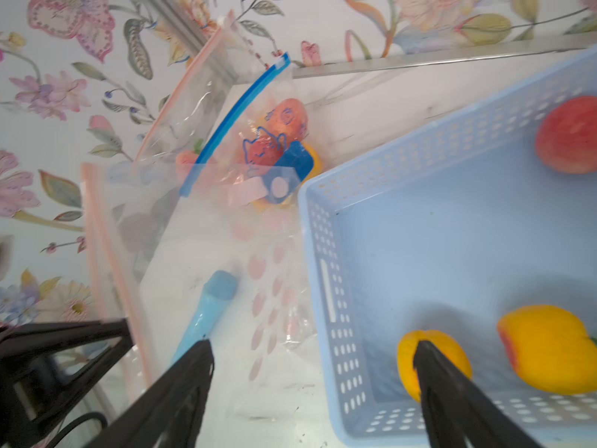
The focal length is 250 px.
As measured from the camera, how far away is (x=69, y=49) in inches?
18.40

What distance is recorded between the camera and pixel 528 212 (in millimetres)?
255

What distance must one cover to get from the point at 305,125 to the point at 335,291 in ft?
0.74

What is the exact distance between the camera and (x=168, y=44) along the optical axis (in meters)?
0.58

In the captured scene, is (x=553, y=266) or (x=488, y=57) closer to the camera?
(x=553, y=266)

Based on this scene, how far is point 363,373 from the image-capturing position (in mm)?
283

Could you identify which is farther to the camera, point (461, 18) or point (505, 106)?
point (461, 18)

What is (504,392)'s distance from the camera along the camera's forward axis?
0.23m

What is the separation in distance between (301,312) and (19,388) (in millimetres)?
264

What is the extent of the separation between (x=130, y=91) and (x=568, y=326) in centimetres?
75.9

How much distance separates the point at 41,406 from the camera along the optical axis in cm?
18.1

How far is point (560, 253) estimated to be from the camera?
0.765 feet

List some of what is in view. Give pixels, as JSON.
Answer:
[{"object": "yellow peach", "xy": [452, 350]}]

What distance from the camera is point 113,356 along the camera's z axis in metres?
0.21

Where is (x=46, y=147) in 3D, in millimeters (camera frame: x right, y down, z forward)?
(-461, -131, 477)

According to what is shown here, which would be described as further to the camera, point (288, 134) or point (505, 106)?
point (288, 134)

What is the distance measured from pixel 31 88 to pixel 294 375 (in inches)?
24.25

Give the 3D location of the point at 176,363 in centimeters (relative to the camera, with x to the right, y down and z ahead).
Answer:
(-3.9, 4.1, 8.4)
